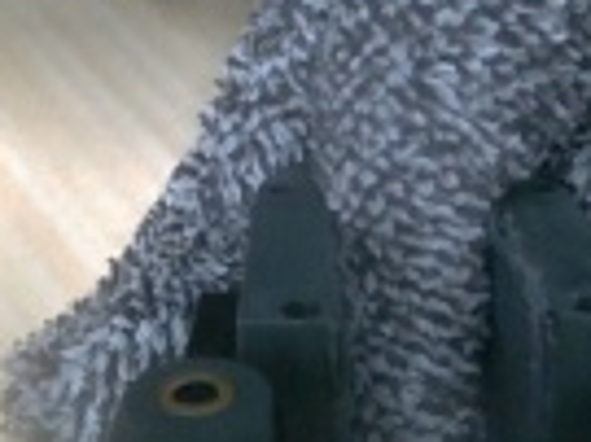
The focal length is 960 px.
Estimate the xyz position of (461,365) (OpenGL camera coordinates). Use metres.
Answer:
(0.014, -0.012, -0.078)

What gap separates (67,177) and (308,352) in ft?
0.24

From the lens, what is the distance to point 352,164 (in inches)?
3.17

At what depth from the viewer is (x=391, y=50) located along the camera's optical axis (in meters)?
0.08

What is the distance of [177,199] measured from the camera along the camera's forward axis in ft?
0.30

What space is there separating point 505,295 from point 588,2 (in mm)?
24

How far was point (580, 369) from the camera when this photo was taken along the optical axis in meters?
0.07

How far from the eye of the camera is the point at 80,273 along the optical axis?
125mm

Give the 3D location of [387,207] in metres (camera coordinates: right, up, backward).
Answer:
(0.008, 0.001, -0.078)

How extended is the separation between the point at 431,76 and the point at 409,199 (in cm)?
1.0

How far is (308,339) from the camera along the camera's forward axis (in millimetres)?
64

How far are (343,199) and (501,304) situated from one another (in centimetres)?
1.6

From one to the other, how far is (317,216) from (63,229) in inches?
2.27

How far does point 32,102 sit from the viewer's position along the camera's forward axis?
0.13 meters

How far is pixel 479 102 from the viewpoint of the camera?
7.6 cm

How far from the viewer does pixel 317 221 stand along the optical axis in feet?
0.26

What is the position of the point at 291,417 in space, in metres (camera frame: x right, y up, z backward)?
(0.000, -0.014, -0.066)

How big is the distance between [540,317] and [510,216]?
1.3 cm
